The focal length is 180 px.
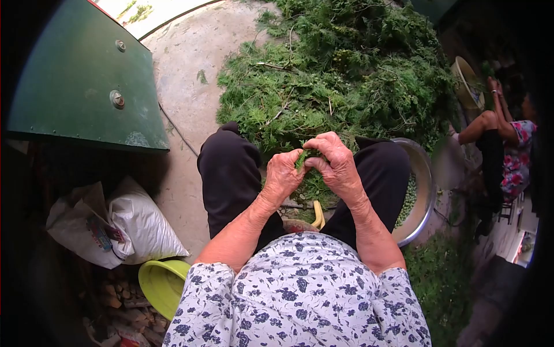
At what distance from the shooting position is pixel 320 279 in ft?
0.73

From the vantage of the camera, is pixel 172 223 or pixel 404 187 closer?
pixel 404 187

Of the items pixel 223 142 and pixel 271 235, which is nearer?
pixel 223 142

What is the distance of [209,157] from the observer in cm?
31.0

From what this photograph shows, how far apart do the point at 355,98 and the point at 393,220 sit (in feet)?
1.92

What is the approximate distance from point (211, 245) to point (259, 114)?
1.570 feet

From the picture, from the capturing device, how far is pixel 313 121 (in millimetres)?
632

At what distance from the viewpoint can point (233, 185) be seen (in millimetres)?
318

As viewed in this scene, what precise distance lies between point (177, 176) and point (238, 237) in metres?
0.66

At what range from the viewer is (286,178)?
30.5 centimetres

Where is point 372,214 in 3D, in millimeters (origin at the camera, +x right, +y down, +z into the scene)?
(179, 76, 279)

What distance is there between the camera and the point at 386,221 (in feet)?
0.97

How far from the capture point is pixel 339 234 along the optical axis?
1.199 feet

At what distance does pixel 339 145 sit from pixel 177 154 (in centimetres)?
78.7

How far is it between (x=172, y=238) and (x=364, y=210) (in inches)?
33.51

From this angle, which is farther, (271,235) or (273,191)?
(271,235)

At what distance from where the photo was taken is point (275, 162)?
319mm

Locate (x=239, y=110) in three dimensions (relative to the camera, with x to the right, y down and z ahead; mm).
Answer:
(-136, -248, 673)

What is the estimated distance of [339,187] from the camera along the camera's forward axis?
10.77 inches

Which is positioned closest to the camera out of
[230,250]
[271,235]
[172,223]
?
[230,250]

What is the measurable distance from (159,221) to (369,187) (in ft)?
2.80

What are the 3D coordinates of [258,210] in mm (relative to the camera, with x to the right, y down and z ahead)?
(-26, 66, 307)

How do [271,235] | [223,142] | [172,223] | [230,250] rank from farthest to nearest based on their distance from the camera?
1. [172,223]
2. [271,235]
3. [223,142]
4. [230,250]
